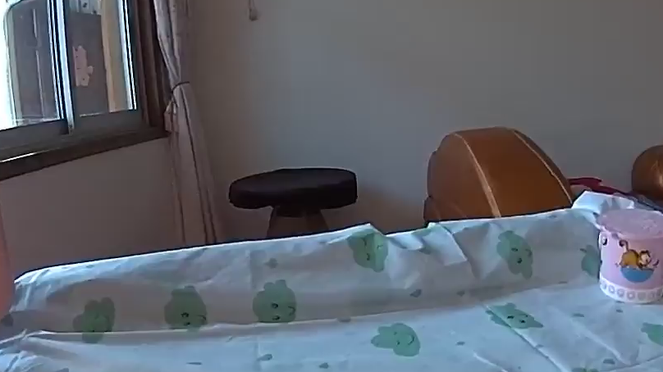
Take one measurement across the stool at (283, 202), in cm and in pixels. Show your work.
True size ~ 54.5 cm
Edges: (235, 207), (356, 196)
Apparent size = sqrt((356 - 235)**2 + (207 - 196)**2) = 121 px
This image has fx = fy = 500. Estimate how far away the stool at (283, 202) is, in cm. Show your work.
Distance = focal length * true size / apparent size = 500 * 54.5 / 121 = 225.2 cm
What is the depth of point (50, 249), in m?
1.605
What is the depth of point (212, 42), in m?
2.565
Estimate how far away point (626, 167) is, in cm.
220.3
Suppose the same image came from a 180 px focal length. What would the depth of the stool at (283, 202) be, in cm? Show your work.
Distance = focal length * true size / apparent size = 180 * 54.5 / 121 = 81.1 cm
